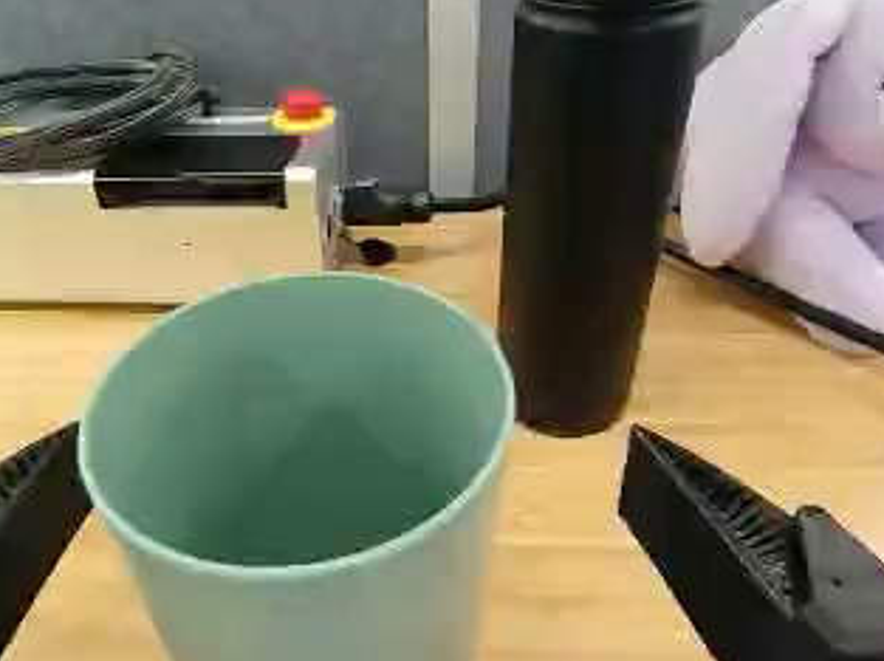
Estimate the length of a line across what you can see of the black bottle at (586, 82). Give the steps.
True size ≈ 6.7 cm
Endpoints: (513, 62), (687, 111)
Size in the image = √((687 − 513)² + (111 − 62)²) = 181 px
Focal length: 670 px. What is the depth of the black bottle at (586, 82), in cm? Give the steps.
Distance = focal length × true size / size in the image = 670 × 6.7 / 181 = 24.8 cm
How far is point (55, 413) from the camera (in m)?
0.365
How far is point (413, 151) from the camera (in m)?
0.600
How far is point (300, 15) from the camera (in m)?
0.540
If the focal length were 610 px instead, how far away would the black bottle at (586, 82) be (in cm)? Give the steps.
Distance = focal length × true size / size in the image = 610 × 6.7 / 181 = 22.6 cm
